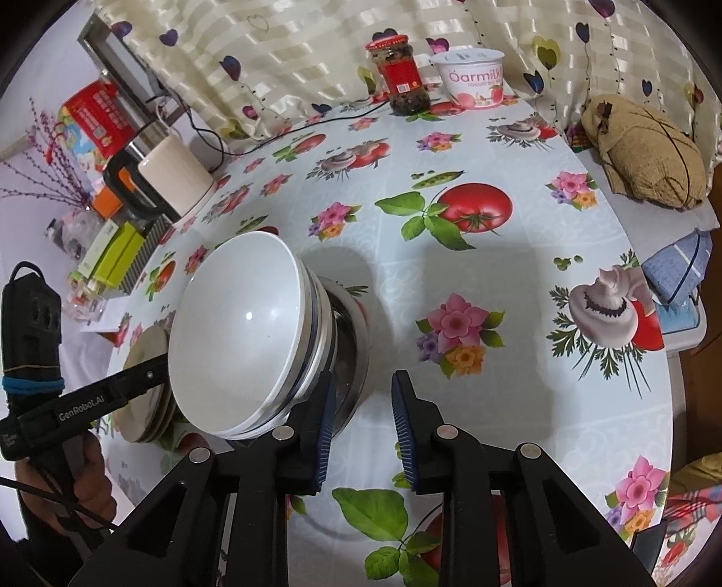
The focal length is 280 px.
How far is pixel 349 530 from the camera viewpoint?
0.13 meters

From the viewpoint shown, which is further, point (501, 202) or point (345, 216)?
point (345, 216)

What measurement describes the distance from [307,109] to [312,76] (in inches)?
3.65

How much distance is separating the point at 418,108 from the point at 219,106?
43.6 centimetres

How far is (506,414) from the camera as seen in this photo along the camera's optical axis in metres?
0.13

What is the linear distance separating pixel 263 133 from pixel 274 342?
614 mm

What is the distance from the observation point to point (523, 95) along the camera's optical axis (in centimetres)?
32.1

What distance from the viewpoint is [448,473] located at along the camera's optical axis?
0.210 ft

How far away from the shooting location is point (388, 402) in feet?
0.55

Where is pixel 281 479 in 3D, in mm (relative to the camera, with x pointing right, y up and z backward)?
(-21, -47, -63)

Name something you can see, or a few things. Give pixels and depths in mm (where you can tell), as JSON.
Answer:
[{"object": "tan bag", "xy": [645, 149]}, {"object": "kettle", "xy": [167, 181], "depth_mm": 416}, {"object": "steel bowl", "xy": [348, 334], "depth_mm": 164}, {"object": "yogurt tub", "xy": [474, 79]}, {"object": "red-lidded jar", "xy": [402, 77], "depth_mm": 297}]

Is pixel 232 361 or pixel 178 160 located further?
pixel 178 160

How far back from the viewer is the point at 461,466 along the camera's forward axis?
61mm

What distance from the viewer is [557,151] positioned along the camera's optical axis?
0.676ft

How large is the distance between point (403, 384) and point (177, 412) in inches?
10.36

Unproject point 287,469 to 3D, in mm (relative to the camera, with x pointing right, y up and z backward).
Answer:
(-20, -45, -65)

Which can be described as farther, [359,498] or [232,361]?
[232,361]

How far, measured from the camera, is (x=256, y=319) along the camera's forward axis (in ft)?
0.56
